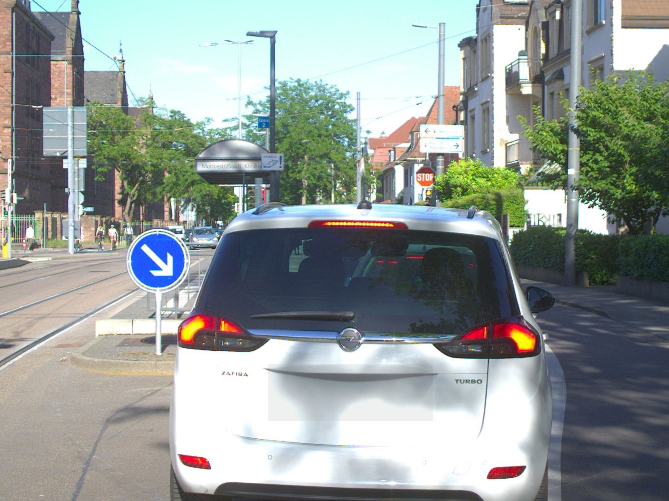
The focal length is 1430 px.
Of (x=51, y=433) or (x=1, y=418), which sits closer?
(x=51, y=433)

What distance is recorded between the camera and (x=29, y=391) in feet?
42.4

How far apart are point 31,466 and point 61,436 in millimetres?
1343

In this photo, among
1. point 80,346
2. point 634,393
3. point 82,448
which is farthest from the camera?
point 80,346

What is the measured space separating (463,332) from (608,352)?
1223 centimetres

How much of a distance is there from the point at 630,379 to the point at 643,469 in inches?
219

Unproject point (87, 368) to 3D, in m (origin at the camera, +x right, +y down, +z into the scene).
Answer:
(-2.56, 1.22, 14.85)

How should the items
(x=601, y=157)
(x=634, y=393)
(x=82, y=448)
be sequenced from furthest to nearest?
(x=601, y=157)
(x=634, y=393)
(x=82, y=448)

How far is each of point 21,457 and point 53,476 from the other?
2.53ft

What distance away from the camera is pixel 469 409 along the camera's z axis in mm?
6261

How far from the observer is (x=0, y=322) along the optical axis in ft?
73.2

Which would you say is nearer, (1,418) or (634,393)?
(1,418)

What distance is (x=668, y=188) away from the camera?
30.5 m

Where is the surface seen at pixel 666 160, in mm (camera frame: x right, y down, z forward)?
(6945, -1883, 29948)

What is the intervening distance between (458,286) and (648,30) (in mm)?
45022

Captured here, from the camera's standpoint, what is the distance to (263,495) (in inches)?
248

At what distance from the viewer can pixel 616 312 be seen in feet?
83.3

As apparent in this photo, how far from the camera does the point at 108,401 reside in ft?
40.5

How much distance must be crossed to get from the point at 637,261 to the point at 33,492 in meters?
23.7

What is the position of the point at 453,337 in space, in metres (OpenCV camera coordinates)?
(0.51, 0.37, 6.18)

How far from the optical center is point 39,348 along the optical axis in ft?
58.3

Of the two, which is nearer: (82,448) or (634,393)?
(82,448)

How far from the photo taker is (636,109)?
31.0 metres
